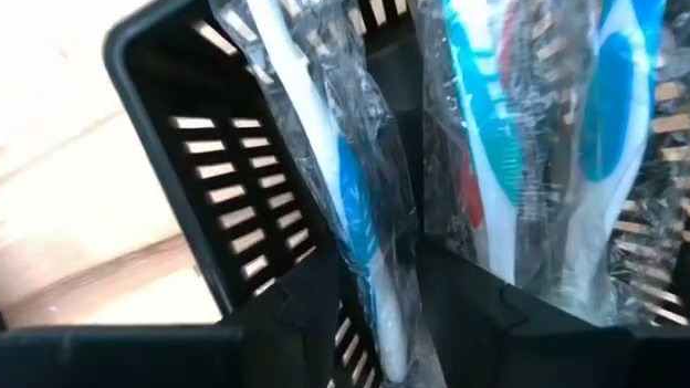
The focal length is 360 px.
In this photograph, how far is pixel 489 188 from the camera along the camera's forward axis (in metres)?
0.07

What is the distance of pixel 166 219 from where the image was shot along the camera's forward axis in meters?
0.14

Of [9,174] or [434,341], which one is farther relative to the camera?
[9,174]

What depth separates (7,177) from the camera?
15.7 centimetres

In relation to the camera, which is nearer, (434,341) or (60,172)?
(434,341)

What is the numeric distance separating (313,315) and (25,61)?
0.17 meters

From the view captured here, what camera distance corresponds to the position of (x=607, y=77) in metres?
0.07

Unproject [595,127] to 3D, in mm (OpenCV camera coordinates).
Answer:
(51, -13, 71)

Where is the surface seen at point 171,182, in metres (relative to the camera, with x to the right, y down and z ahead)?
(-0.041, -0.003, 0.085)

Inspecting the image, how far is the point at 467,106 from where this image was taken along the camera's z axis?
7.0cm

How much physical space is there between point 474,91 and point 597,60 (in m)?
0.02

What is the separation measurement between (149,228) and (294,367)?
0.12m

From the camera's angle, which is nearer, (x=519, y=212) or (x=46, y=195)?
(x=519, y=212)

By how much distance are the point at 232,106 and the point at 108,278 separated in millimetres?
100

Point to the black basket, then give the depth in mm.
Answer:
(201, 159), 94 mm

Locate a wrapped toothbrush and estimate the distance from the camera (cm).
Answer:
(362,224), 8.5 cm

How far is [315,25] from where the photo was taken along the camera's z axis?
0.263 feet

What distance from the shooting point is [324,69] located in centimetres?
8.1

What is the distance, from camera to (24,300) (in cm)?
16.2
